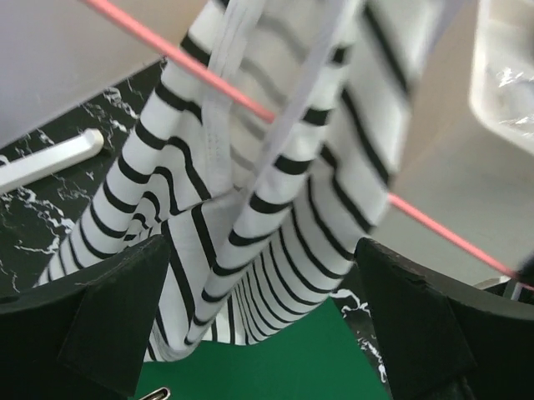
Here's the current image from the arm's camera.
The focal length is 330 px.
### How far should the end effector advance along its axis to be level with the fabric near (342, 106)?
2.1 cm.

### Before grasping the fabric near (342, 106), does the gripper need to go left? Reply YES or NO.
NO.

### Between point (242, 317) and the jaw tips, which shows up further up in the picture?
The jaw tips.

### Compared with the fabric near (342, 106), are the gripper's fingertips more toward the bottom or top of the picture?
Bottom.

